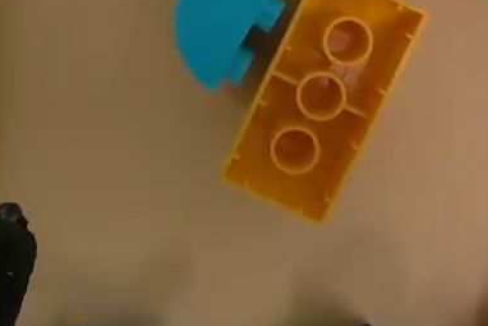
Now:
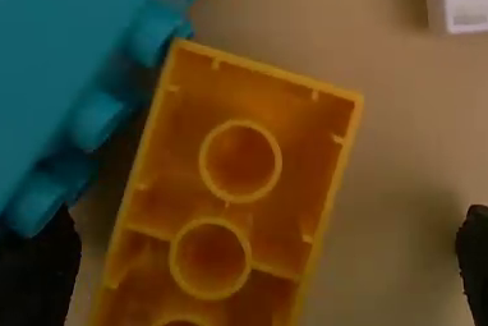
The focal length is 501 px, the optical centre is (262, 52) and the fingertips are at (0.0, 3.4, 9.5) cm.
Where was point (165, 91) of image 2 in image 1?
out of view
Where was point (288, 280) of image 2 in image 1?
[364, 118]
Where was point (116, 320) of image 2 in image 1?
[260, 126]
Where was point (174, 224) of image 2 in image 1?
[302, 75]
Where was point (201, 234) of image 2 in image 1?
[316, 83]
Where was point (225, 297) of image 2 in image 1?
[326, 120]
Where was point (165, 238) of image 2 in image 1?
[295, 83]
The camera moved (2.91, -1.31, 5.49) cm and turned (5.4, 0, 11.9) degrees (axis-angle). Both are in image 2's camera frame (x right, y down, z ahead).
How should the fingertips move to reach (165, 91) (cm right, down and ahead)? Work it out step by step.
Match in image 1: out of view, so can't triangulate
Depth by eye ~ 8.0 cm
Right of the camera = (x - centre x) * depth / focal length = (165 - 262) * 8.0 / 501 = -1.5 cm
Down from the camera = (y - centre y) * depth / focal length = (91 - 52) * 8.0 / 501 = 0.6 cm
Offset = (right, down, depth) - fingertips = (-1.5, 0.6, 8.0) - (0.0, 3.4, 9.5) = (-1.5, -2.8, -1.5) cm
Between the fingers? no
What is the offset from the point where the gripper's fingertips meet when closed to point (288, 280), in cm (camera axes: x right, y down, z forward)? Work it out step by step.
Match in image 1: (364, 118)
Lens distortion: small
With the camera's turn undone = (364, 118) rotated by (-5.4, 0, -11.9) degrees = (382, 143)
Parallax in y = 143 - 280 = -137 px
Pixels from centre = 143 - 52 = 91 px
Depth = (focal length * move down - pixels from centre * move ahead) / parallax = (501 * (-1.31) - 91 * 5.49) / (-137) = (-656.31 - 499.59) / (-137) = -1155.9 / (-137) = 8.4 cm
Right of the camera = (x - centre x) * depth / focal length = (288 - 262) * 8.4 / 501 = 0.4 cm
Down from the camera = (y - centre y) * depth / focal length = (280 - 52) * 8.4 / 501 = 3.8 cm
Offset = (right, down, depth) - fingertips = (0.4, 3.8, 8.4) - (0.0, 3.4, 9.5) = (0.4, 0.4, -1.1) cm
Between the fingers? yes
